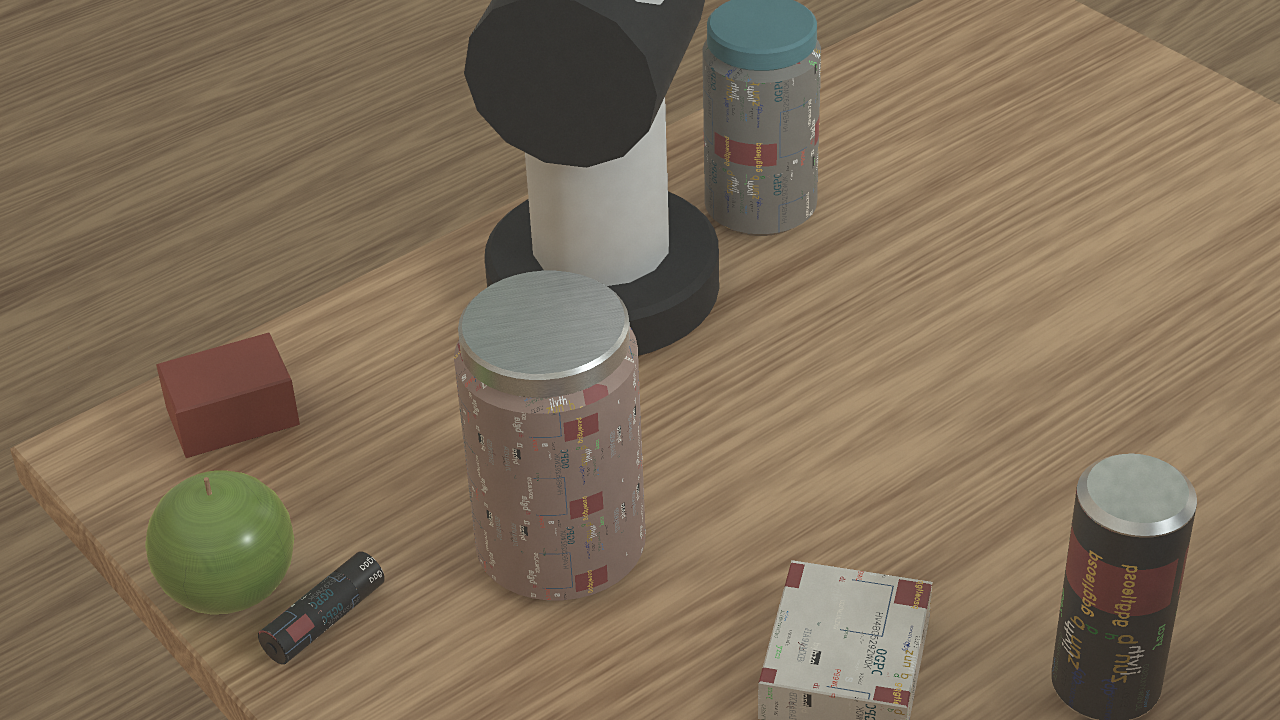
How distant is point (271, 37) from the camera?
9.649 feet

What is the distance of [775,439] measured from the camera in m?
1.191

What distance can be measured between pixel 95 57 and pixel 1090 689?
2202 millimetres

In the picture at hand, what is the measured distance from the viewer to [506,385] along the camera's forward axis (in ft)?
3.314

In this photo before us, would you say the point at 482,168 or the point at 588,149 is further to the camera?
the point at 482,168

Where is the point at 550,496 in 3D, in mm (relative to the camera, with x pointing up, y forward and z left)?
(-67, 1047, 44)

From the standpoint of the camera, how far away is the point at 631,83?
44.24 inches

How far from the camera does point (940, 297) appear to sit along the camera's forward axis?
1282 mm

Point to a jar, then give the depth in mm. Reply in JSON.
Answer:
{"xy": [761, 115], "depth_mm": 1269}

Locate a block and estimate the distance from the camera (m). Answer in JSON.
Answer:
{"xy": [228, 394], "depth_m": 1.180}

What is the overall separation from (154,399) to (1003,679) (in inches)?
20.10

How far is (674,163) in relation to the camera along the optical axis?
1.397 meters

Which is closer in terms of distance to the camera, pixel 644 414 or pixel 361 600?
pixel 361 600

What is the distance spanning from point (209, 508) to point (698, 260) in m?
0.342

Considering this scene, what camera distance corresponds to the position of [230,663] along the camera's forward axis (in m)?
1.077

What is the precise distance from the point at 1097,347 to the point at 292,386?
0.462 metres

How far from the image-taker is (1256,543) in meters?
1.118

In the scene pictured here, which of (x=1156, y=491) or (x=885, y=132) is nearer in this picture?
(x=1156, y=491)

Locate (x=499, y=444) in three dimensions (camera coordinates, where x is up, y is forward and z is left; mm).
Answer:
(-41, 1033, 68)
